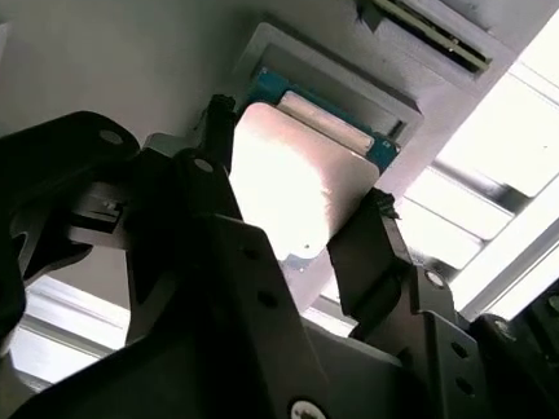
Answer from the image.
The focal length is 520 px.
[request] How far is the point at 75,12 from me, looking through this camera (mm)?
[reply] It's about 152 millimeters away.
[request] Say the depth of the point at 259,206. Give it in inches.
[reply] Somewhere near 5.8 inches.
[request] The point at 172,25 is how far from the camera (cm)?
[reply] Close to 15.4 centimeters.
